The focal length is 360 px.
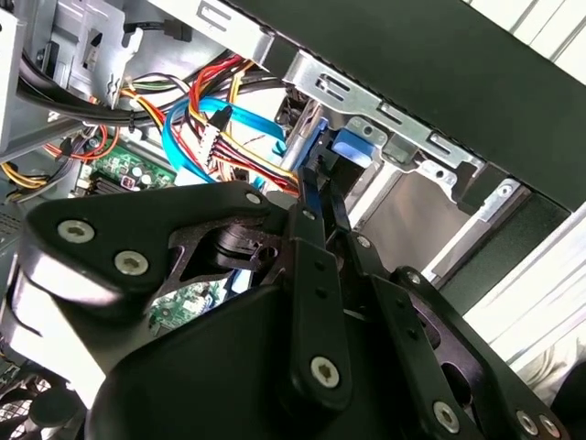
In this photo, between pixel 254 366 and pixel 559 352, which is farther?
pixel 559 352

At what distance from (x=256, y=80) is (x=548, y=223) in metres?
0.172

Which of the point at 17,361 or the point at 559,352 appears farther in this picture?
the point at 559,352

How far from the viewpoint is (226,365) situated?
65mm

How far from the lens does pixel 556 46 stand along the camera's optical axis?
26.8cm

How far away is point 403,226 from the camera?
0.262 m

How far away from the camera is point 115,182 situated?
32.5 cm

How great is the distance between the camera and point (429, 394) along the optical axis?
6.9 centimetres

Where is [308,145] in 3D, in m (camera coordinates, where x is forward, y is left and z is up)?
(0.163, -0.007, 0.033)

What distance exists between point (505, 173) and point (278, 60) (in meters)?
0.095

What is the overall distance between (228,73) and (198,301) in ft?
0.826

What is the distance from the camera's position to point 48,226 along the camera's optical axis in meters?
0.068

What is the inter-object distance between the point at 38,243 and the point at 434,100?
0.122m

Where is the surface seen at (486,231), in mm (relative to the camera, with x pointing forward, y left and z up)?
(150, -81, -5)

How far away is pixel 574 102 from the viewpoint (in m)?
0.122

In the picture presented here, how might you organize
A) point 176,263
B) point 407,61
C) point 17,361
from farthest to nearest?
point 17,361
point 407,61
point 176,263

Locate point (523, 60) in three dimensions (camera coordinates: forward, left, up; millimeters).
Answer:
(117, -76, 51)

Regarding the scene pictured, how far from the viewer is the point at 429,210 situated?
0.225 metres

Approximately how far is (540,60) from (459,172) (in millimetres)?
47

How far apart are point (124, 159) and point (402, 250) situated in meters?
0.244

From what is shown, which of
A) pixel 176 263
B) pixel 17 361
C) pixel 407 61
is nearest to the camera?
pixel 176 263

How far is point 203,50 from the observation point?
286mm

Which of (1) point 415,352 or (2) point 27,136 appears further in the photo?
(2) point 27,136
